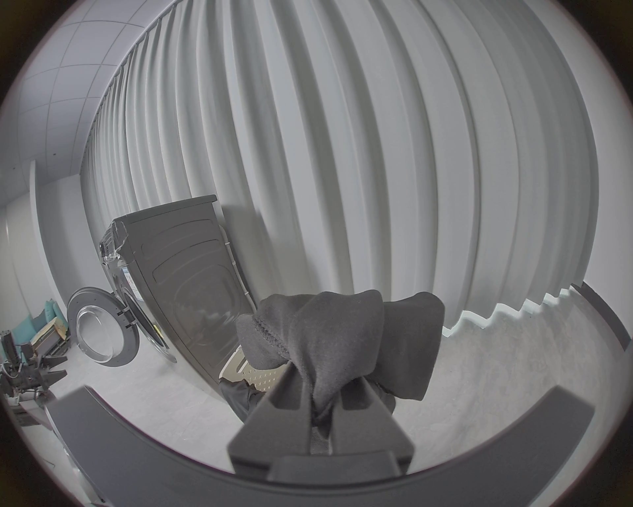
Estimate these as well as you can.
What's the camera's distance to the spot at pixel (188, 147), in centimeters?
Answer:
67.7 cm.
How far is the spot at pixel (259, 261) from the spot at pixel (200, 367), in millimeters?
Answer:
Estimated: 556 mm.
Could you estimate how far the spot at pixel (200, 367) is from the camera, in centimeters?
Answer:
The depth is 46.6 cm.
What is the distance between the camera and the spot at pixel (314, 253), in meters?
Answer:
Estimated at 0.801 m.
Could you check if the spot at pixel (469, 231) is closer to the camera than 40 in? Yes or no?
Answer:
Yes
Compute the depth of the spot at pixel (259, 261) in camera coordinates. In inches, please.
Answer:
Approximately 34.0 in.
